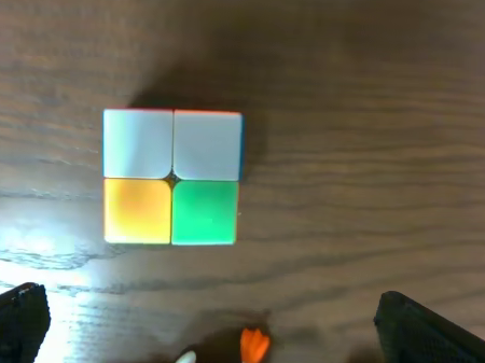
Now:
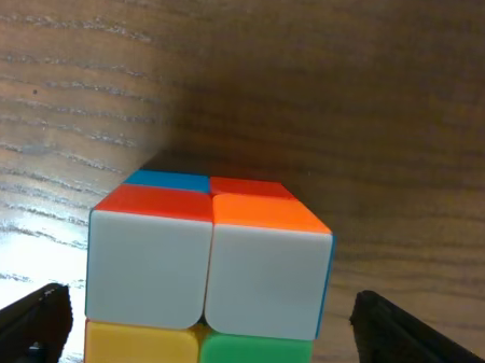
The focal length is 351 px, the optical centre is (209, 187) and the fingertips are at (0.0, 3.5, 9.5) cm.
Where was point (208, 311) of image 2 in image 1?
[175, 166]
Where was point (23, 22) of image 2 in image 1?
[38, 11]
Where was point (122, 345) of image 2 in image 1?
[125, 191]
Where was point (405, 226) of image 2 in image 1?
[309, 139]
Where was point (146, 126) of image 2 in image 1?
[126, 80]
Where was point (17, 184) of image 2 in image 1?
[39, 127]
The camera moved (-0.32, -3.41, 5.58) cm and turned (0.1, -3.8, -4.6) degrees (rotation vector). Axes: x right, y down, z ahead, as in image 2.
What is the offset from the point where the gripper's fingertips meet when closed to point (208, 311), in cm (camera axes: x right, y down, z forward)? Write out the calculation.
Same point in image 1: (175, 166)
Lens distortion: small
With the camera's turn undone = (175, 166) rotated by (-0.1, 3.8, 4.6) degrees = (200, 165)
Parallax in y = 165 − 311 = -146 px
Pixels from centre = 165 − 187 = -22 px
Depth = (focal length × move down − pixels from centre × move ahead) ÷ parallax = (351 × (-3.41) − (-22) × 5.58) ÷ (-146) = (-1196.91 − (-122.76)) ÷ (-146) = -1074.15 ÷ (-146) = 7.4 cm
Right of the camera = (x − centre x) × depth ÷ focal length = (208 − 209) × 7.4 ÷ 351 = 0.0 cm
Down from the camera = (y − centre y) × depth ÷ focal length = (311 − 187) × 7.4 ÷ 351 = 2.6 cm
Offset = (right, down, depth) − fingertips = (0.0, 2.6, 7.4) − (0.0, 3.5, 9.5) = (0.0, -0.9, -2.1) cm
Would the fingertips close on that exact spot? maybe
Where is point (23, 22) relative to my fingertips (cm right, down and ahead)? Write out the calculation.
Same point in image 1: (38, 11)
Lens distortion: small
With the camera's turn undone = (38, 11) rotated by (-0.1, 3.8, 4.6) degrees = (80, 5)
Parallax in x = 80 − 23 = 57 px
Pixels from centre = 80 − 209 = -129 px
Depth = (focal length × move right − pixels from centre × move ahead) ÷ parallax = (351 × (-0.32) − (-129) × 5.58) ÷ 57 = (-112.32 − (-719.82)) ÷ 57 = 607.5 ÷ 57 = 10.7 cm
Right of the camera = (x − centre x) × depth ÷ focal length = (23 − 209) × 10.7 ÷ 351 = -5.7 cm
Down from the camera = (y − centre y) × depth ÷ focal length = (22 − 187) × 10.7 ÷ 351 = -5.0 cm
Offset = (right, down, depth) − fingertips = (-5.7, -5.0, 10.7) − (0.0, 3.5, 9.5) = (-5.7, -8.5, 1.2) cm
Would the fingertips close on that exact spot? no
